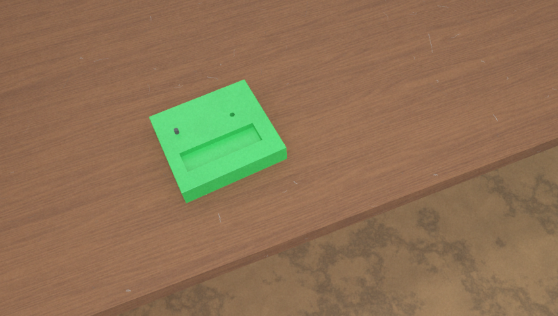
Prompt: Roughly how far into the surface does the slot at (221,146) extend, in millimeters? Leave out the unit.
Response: 8

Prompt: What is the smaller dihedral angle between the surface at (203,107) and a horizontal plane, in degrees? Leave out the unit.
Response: 0

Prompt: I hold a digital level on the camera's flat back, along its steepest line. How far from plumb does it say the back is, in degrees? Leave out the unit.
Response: 57

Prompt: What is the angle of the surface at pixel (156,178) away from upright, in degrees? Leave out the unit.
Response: 90

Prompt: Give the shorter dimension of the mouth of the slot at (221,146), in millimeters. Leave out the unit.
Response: 29

